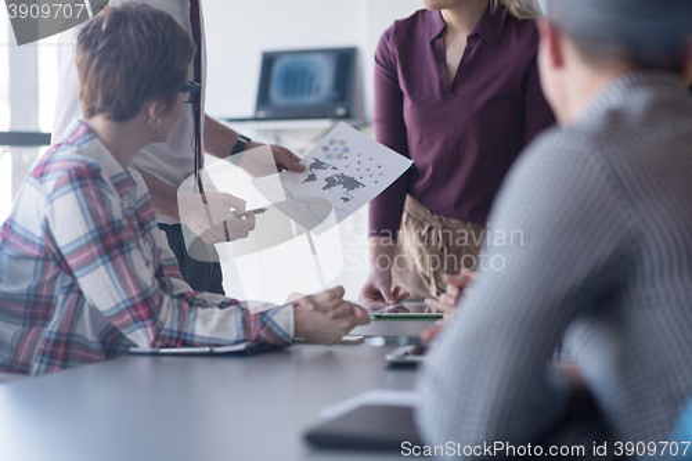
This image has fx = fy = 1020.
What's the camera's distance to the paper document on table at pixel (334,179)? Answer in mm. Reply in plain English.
In camera coordinates, the paper document on table at pixel (334,179) has a depth of 2084 millimeters.
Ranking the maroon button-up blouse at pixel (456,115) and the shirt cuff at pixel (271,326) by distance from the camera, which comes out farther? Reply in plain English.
Ranking the maroon button-up blouse at pixel (456,115) and the shirt cuff at pixel (271,326) by depth, the farther comes out as the maroon button-up blouse.
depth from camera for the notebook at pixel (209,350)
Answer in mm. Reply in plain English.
From the viewpoint of this photo, the notebook at pixel (209,350) is 1702 millimeters away.
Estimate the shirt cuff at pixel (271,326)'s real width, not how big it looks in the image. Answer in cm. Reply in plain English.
To fit around the shirt cuff at pixel (271,326), the fingers should spread 8.2 centimeters.
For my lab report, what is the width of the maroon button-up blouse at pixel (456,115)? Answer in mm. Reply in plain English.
The estimated width of the maroon button-up blouse at pixel (456,115) is 369 millimeters.
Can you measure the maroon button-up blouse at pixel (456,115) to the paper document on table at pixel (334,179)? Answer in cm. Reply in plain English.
Between the maroon button-up blouse at pixel (456,115) and the paper document on table at pixel (334,179), the distance is 36.1 centimeters.
